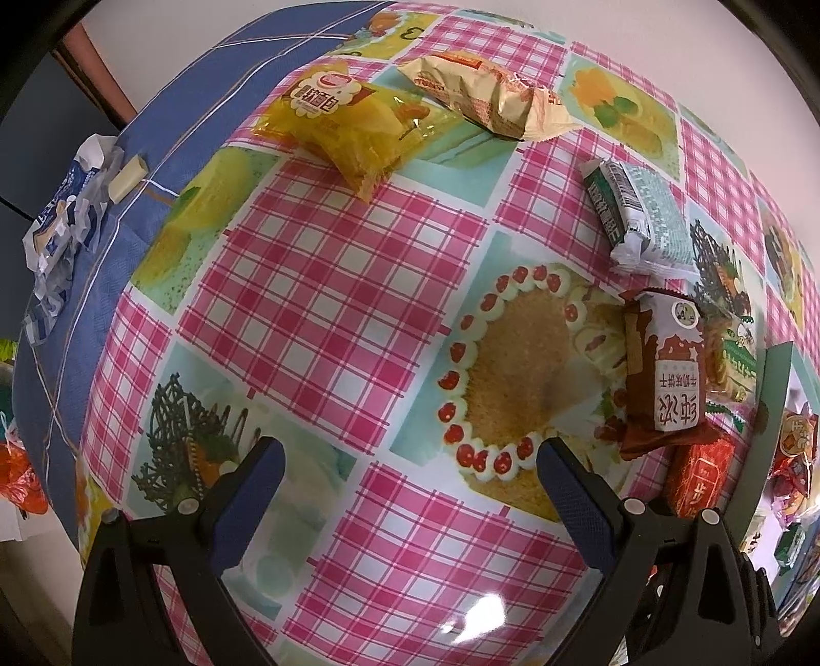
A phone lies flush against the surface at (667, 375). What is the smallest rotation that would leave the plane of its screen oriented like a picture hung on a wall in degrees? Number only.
84
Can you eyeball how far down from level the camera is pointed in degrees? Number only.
77
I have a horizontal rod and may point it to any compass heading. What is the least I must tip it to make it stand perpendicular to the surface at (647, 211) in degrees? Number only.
88
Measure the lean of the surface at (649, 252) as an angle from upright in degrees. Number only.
22
